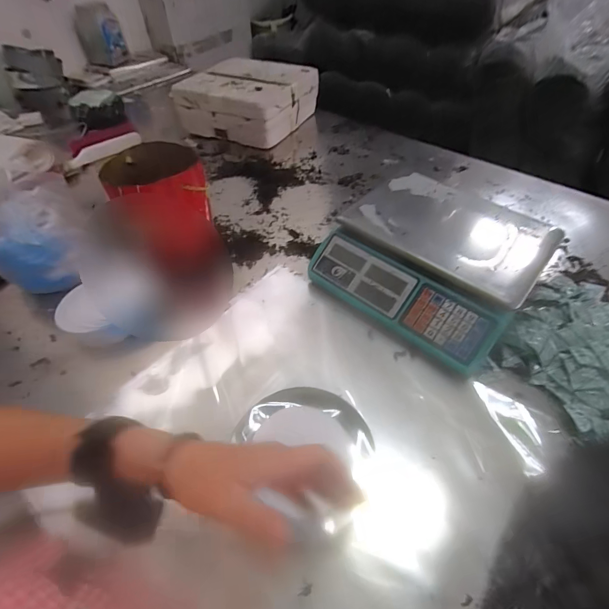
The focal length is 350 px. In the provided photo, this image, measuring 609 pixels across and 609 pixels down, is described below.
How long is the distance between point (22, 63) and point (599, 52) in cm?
192.8

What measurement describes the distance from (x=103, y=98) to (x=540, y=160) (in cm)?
155.5

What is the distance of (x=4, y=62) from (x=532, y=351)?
5.315 feet

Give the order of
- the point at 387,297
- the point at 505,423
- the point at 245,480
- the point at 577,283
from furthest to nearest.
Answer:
the point at 577,283, the point at 387,297, the point at 505,423, the point at 245,480

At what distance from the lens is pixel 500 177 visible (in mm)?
892

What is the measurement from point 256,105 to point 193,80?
28.1cm

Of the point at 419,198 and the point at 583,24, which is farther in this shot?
the point at 583,24

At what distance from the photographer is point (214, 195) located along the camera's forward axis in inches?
32.89

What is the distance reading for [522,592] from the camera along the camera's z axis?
0.254 metres

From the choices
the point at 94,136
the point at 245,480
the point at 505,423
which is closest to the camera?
the point at 245,480

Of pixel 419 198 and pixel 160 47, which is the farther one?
pixel 160 47

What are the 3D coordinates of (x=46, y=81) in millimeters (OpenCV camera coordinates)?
(-833, -722, 1121)

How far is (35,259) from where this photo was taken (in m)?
0.579

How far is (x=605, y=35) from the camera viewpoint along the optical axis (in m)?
1.309

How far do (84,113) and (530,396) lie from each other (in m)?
1.338

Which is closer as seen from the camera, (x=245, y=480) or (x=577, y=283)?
(x=245, y=480)

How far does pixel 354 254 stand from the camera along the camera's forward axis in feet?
1.997

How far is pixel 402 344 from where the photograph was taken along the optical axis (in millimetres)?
556

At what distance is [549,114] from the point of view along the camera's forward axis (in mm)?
1162

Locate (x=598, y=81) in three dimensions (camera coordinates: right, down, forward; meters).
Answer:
(0.970, -0.736, 1.146)

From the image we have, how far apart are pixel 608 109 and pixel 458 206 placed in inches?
39.95

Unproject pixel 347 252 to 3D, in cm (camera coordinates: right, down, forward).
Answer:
(7.6, -9.1, 61.5)

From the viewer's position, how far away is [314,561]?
503mm
